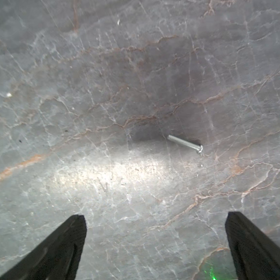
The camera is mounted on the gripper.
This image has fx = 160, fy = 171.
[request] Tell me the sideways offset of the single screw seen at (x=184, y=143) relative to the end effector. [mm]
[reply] Just about 25 mm right.
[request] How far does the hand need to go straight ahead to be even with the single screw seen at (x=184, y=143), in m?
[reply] 0.068 m from the fingertips.
